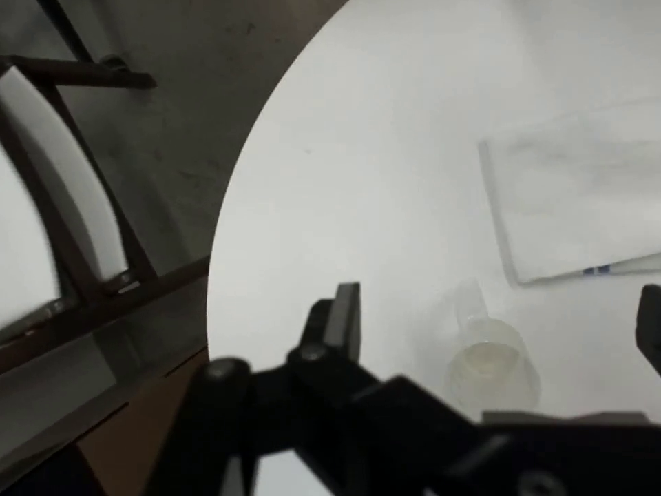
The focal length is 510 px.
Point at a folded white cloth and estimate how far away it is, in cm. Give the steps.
Location: (594, 193)
Endpoints: (582, 112), (612, 265)
Size in pixels = √((612 − 582)² + (265 − 112)²) = 156 px
Real size ≈ 14.1 cm
Depth = focal length × real size ÷ size in pixels = 510 × 14.1 ÷ 156 = 46.1 cm
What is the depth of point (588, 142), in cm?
45.0
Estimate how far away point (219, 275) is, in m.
0.566
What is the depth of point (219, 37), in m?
1.341
